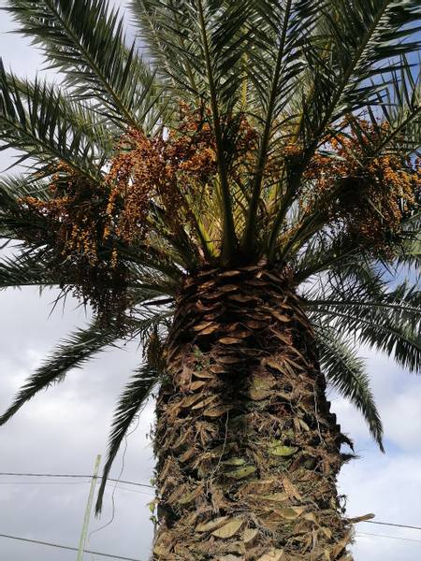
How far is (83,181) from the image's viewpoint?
4.64 m

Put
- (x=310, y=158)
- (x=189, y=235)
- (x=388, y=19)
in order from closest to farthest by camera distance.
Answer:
(x=388, y=19), (x=310, y=158), (x=189, y=235)

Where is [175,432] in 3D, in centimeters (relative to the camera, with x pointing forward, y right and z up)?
(424, -24, -105)

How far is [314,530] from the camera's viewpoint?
375 centimetres

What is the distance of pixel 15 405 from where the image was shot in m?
7.56

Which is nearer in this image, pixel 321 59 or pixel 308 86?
pixel 321 59

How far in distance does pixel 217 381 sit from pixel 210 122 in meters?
1.80

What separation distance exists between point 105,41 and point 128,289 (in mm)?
2442

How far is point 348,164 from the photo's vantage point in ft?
14.5

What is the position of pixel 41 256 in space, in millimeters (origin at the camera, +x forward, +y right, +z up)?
(5180, -1425, 201)

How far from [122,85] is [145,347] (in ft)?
7.87

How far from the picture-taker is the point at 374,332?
7.23 m

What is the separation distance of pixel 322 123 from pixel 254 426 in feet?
6.92

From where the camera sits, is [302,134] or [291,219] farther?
[291,219]

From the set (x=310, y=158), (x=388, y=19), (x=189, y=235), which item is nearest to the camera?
(x=388, y=19)

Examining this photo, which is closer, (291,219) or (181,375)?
(181,375)

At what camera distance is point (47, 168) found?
4754 millimetres

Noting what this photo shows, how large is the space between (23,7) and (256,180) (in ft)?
6.65

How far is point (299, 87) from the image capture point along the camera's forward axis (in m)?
5.91

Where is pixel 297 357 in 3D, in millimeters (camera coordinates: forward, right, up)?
(4391, 619, -552)

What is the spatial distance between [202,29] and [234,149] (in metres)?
0.81

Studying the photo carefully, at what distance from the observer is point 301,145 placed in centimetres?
454

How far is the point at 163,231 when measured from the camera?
16.4ft
